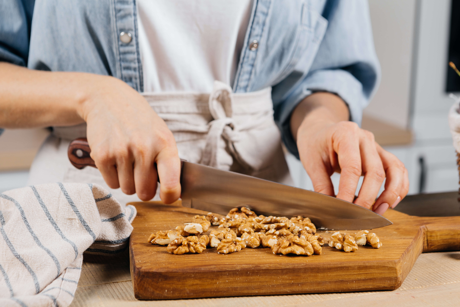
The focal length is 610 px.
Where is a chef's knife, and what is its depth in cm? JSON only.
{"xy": [254, 196], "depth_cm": 63.4}
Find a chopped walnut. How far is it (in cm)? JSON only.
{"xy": [293, 246], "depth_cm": 54.1}
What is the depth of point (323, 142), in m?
0.674
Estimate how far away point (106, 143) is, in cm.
59.9
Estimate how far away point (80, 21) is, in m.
0.665
